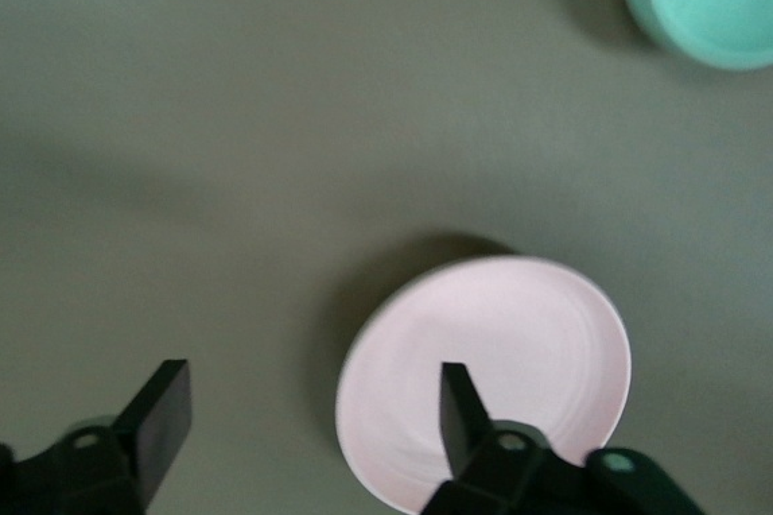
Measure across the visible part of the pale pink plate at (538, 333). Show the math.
Actual span ≈ 19.4 cm
Edges: (337, 419), (624, 331)
Span in the image = sqrt((624 - 337)^2 + (419 - 331)^2) = 300 px
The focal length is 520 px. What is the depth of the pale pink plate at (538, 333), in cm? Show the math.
Distance from the camera = focal length * actual span / span in the image = 520 * 19.4 / 300 = 33.6 cm
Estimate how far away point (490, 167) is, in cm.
33.4
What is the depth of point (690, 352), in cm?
38.7
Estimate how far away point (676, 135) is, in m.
0.34
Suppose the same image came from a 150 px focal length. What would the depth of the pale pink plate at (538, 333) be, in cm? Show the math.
Distance from the camera = focal length * actual span / span in the image = 150 * 19.4 / 300 = 9.7 cm
